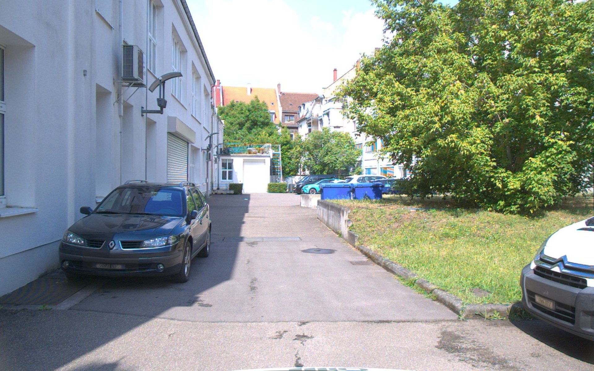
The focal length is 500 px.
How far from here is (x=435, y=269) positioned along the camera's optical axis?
819 cm

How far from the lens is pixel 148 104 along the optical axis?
1467 cm

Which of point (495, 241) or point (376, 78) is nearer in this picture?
point (495, 241)

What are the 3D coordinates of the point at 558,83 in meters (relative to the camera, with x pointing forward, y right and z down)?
(11.93, 6.14, -2.25)

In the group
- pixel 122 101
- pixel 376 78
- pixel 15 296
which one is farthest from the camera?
pixel 376 78

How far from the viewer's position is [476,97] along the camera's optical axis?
40.6ft

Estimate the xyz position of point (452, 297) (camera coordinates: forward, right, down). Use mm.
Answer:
(6462, 1948, 1425)

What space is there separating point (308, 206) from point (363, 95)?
11.8 meters

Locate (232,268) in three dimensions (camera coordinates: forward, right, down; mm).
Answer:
(9189, -1281, 1505)

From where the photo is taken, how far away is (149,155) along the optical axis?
15019 millimetres

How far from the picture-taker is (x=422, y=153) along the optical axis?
12.6 m

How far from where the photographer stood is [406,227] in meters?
12.6

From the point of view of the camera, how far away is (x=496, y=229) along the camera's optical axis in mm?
11419

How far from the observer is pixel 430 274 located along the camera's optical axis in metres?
7.87

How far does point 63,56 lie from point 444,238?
829cm

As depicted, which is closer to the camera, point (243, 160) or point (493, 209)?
point (493, 209)

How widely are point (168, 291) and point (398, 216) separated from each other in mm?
8060

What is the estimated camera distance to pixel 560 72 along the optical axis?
11554 mm

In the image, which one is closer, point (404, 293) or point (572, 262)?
point (572, 262)

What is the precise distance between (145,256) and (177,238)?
552 millimetres

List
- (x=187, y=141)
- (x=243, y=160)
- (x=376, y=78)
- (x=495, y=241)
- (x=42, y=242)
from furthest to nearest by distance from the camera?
(x=243, y=160) > (x=187, y=141) > (x=376, y=78) > (x=495, y=241) > (x=42, y=242)

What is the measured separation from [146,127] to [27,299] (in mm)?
8765

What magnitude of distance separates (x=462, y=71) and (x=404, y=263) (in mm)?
8614
